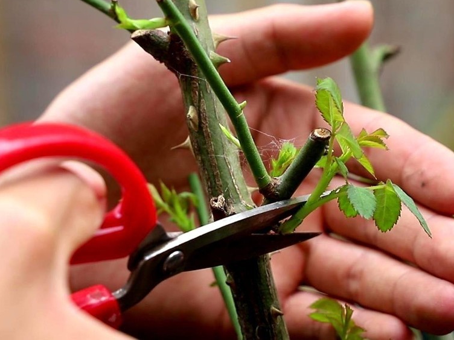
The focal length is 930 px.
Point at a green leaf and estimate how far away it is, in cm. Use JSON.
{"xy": [410, 207], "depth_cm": 25.3}
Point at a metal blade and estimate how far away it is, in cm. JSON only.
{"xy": [238, 225], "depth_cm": 27.3}
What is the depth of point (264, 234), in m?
0.278
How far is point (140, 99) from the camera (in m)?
0.400
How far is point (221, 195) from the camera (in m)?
0.280
